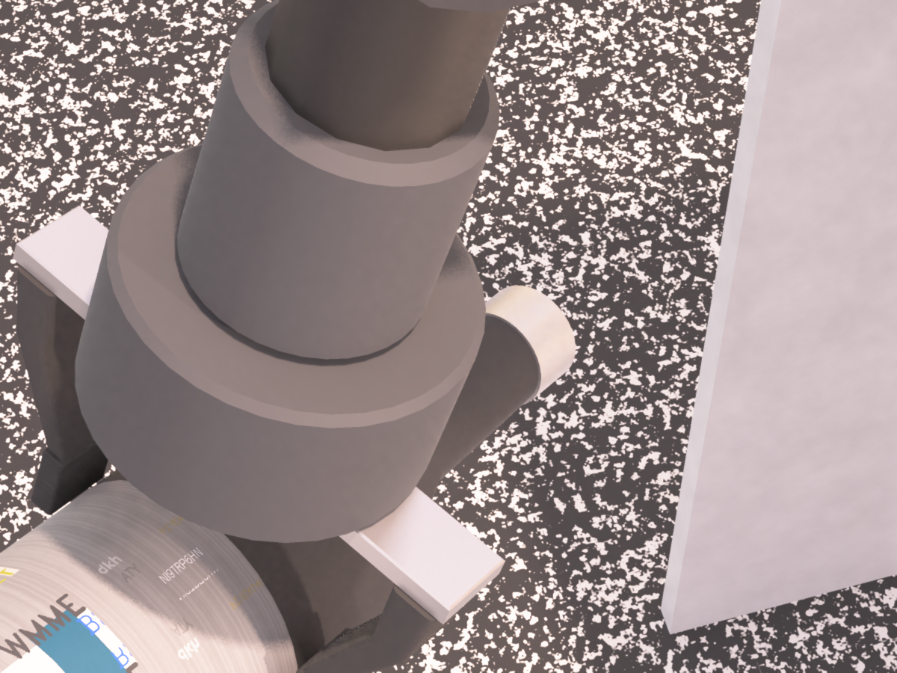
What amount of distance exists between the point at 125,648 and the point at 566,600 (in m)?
1.160

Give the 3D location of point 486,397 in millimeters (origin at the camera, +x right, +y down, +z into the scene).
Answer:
(10, 17, 655)

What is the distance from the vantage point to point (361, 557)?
587 mm

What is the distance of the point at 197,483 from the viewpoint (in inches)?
19.48

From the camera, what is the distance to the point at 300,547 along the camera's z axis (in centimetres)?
57.5

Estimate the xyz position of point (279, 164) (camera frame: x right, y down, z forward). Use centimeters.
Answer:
(-3.2, -3.2, 45.0)

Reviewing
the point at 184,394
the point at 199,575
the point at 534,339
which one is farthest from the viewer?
the point at 534,339

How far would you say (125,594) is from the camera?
54.6 cm

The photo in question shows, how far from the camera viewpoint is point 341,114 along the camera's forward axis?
0.444 m

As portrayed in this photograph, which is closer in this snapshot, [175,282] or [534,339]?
[175,282]

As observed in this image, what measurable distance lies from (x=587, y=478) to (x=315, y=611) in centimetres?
116.8

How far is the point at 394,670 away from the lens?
1.654 metres

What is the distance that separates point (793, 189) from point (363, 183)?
2.690ft

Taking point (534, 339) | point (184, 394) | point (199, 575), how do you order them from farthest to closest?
point (534, 339)
point (199, 575)
point (184, 394)

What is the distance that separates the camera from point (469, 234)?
185.2 cm

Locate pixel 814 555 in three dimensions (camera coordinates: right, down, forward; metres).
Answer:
(0.248, 0.148, 1.627)

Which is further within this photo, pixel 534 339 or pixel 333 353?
pixel 534 339

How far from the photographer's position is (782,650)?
1.661 m

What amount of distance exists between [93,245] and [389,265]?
10.9 centimetres

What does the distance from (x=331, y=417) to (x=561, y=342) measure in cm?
20.7

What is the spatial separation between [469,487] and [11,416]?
0.341 meters

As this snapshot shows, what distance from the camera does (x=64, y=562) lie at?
0.551 meters

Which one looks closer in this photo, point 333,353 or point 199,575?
point 333,353
